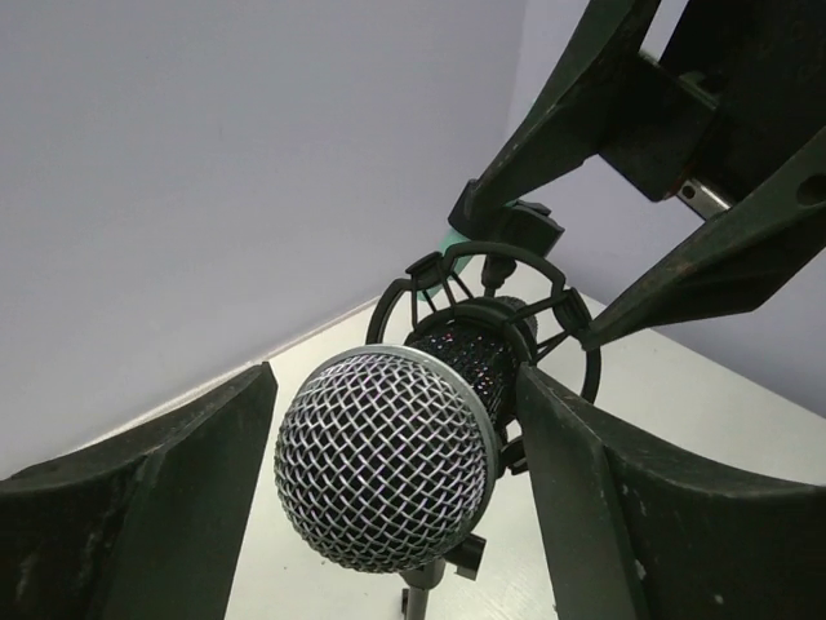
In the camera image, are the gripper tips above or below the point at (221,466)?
above

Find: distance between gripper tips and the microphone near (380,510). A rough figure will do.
4cm

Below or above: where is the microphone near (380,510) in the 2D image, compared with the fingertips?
below

